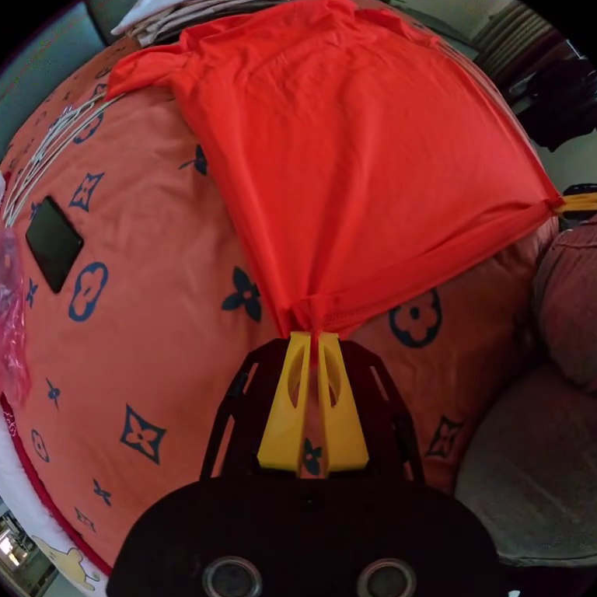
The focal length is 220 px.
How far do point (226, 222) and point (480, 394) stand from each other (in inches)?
10.94

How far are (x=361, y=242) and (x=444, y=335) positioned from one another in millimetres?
105

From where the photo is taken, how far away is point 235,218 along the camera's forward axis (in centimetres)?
15.5

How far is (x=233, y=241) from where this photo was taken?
0.164m

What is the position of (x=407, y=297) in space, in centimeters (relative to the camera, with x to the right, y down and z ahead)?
(8.7, -0.3, 16.2)

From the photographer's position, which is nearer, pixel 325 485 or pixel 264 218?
pixel 325 485

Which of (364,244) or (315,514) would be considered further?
(364,244)

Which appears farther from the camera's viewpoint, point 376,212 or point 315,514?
point 376,212

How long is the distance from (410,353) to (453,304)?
6.2 centimetres

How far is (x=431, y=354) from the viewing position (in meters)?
0.159

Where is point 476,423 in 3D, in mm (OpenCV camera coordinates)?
(187, 121, 155)

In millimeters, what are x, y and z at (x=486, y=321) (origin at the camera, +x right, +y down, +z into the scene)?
(183, 15, 166)

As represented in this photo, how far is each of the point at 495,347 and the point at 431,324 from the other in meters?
0.091

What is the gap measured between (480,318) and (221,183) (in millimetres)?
259

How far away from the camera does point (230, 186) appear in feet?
0.529

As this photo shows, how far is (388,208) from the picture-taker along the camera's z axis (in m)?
0.169

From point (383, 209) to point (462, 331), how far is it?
128mm

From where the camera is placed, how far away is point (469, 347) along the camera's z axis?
16.2 cm

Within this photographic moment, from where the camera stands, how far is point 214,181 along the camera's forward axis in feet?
0.531

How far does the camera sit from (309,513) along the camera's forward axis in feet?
0.117

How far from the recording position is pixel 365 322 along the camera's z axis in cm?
16.1
